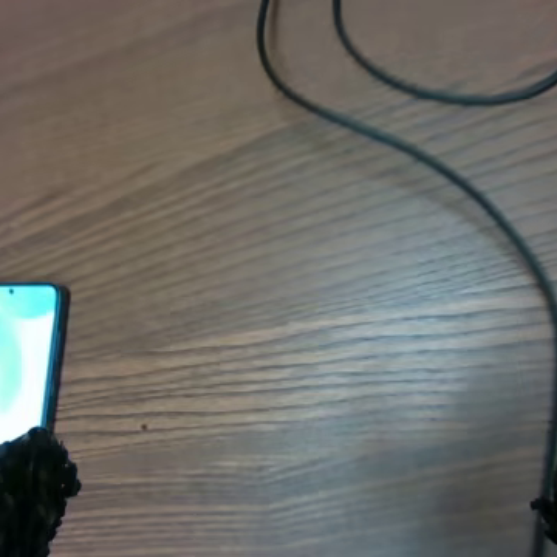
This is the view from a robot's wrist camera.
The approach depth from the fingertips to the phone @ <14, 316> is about 8.0 inches.
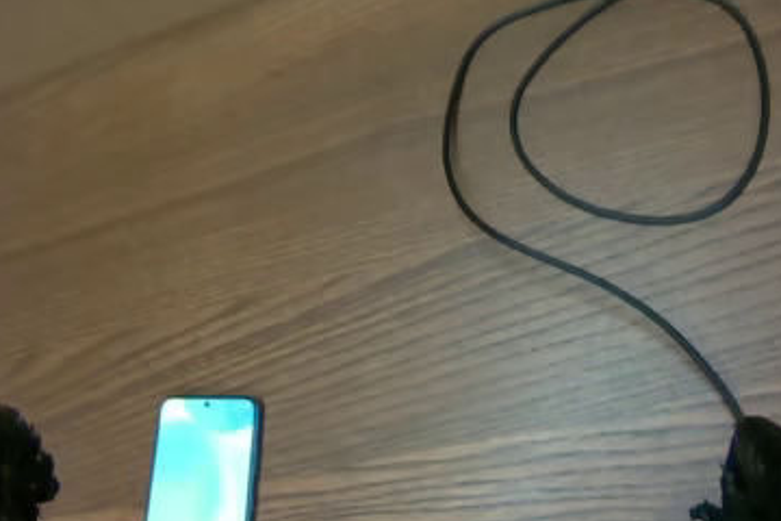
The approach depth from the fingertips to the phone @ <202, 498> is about 9.8 inches.
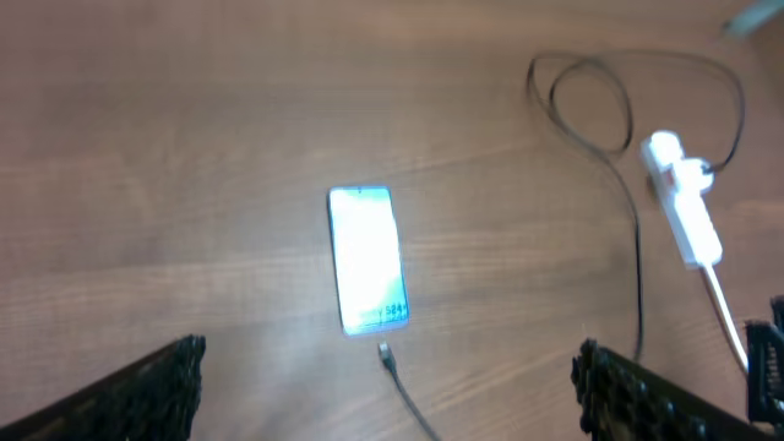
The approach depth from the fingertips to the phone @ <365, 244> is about 13.0 inches.
